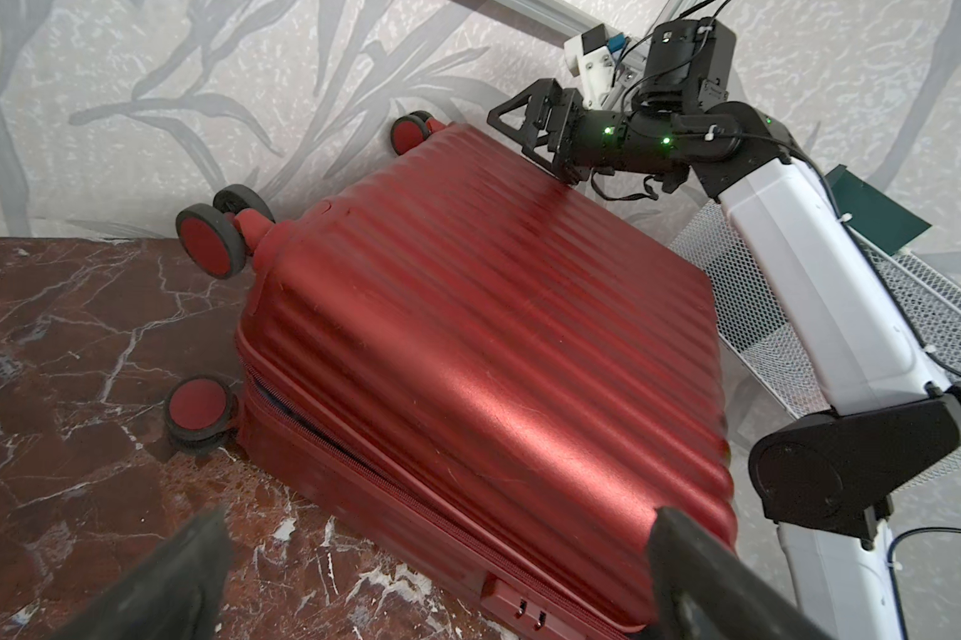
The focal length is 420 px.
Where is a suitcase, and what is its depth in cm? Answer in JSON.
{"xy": [478, 343], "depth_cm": 29.5}
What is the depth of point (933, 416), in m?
0.26
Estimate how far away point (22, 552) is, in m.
0.30
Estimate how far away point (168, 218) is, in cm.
54.6
